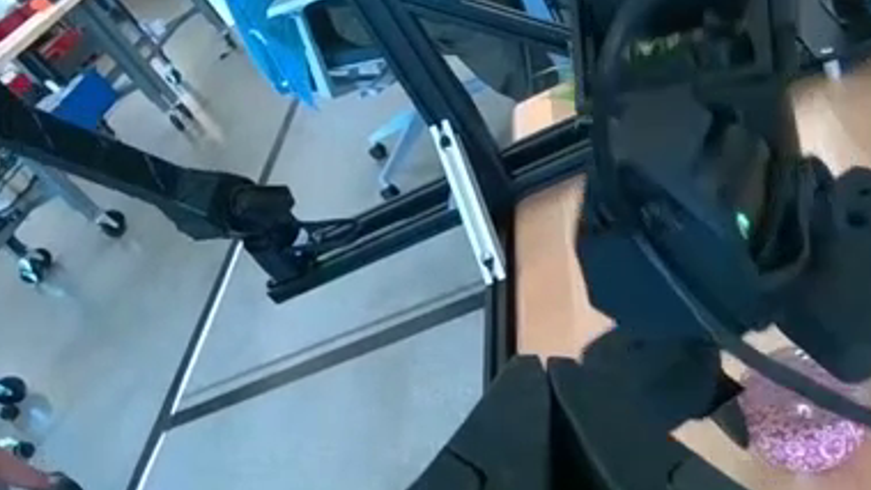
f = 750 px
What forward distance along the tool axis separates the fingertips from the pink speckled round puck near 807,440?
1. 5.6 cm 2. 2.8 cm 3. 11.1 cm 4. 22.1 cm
4. 22.1 cm

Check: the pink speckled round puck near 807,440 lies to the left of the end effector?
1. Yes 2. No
2. No

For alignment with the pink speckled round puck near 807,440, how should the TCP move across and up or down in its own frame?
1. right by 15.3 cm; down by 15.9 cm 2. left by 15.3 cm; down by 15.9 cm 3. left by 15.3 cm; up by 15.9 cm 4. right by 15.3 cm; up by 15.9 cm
1. right by 15.3 cm; down by 15.9 cm

